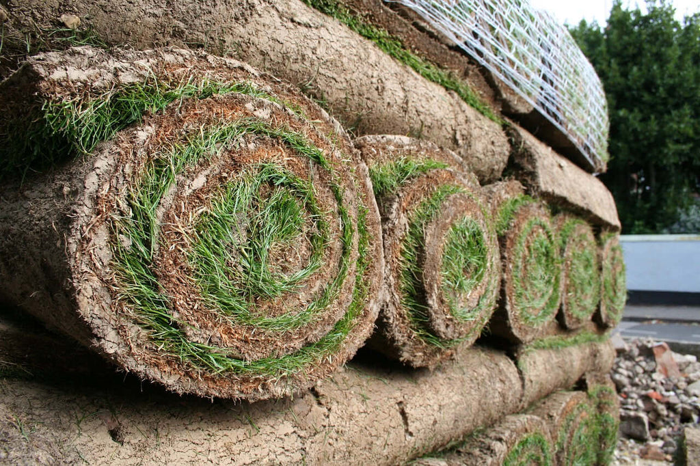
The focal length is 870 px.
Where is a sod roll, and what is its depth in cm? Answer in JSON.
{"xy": [431, 249], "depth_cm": 75.2}
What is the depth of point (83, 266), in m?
0.52
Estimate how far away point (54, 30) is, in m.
0.56
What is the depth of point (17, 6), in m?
0.55
